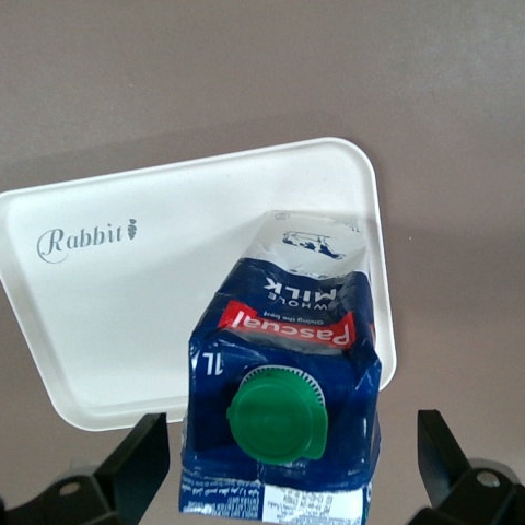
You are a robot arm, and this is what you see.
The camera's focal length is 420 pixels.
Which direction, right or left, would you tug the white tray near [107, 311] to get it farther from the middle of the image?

left

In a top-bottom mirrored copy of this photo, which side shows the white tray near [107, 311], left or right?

left

